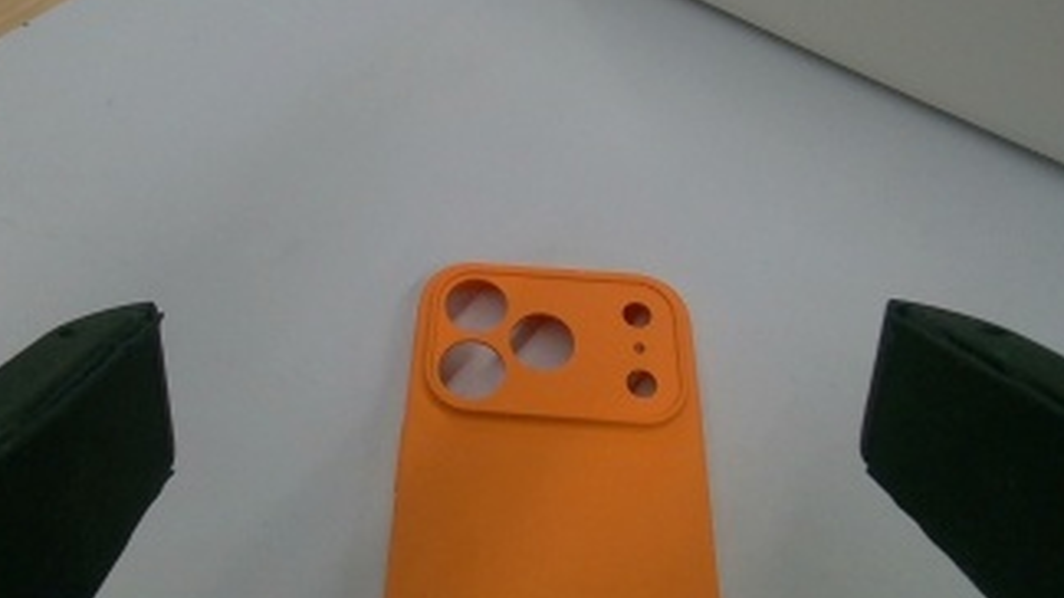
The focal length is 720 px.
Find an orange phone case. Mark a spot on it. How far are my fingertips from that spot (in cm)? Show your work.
Where the fingertips would meet: at (501, 330), depth ≈ 11.4 cm
Orange phone case: at (553, 547), depth ≈ 16.4 cm
Forward = object depth - fingertip depth = 16.4 - 11.4 = 5.0 cm
Right of the fingertips ≈ 1.6 cm
Down from the fingertips ≈ 5.3 cm
Total distance = √(forward² + right² + down²) = √(5.0² + 1.6² + 5.3²) = 7.5 cm
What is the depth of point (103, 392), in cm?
7.5
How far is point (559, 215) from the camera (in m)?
0.23
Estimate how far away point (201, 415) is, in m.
0.19
